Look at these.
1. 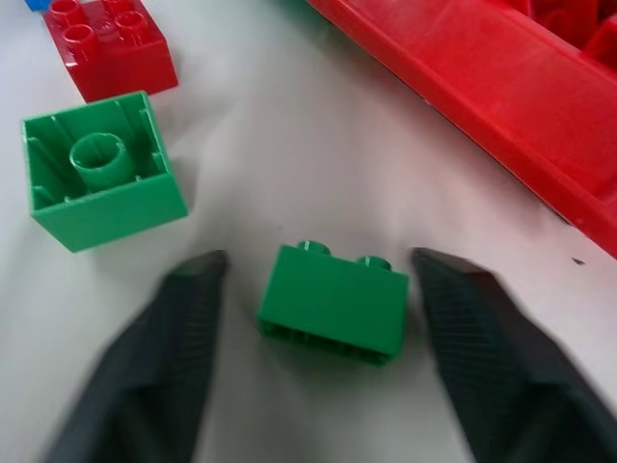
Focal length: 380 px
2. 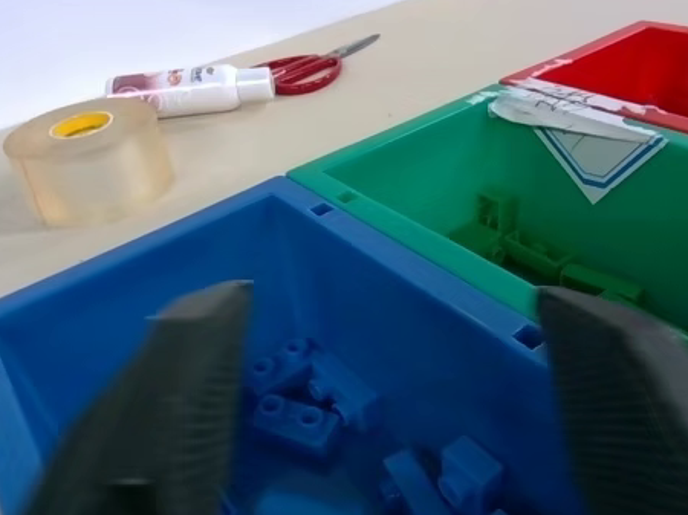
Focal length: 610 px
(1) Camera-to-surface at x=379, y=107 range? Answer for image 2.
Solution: Depth: 51.0 centimetres.
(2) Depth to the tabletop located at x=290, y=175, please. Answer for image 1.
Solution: Approximately 12.2 centimetres.
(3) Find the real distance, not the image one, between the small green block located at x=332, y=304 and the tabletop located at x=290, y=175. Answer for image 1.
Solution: Around 5.1 centimetres.
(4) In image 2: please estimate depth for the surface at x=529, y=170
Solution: Close to 28.4 centimetres.
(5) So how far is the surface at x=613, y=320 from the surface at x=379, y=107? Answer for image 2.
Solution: They're about 45.4 centimetres apart.
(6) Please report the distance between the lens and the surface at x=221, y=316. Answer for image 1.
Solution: Maybe 9.7 centimetres.
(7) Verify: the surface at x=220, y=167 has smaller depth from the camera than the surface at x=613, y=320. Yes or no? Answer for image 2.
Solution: No.
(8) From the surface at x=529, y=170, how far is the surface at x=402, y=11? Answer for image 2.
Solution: I get 54.1 centimetres.
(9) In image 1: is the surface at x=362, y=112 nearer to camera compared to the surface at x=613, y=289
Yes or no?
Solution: No.
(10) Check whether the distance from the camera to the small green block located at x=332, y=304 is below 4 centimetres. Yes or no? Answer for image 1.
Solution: No.
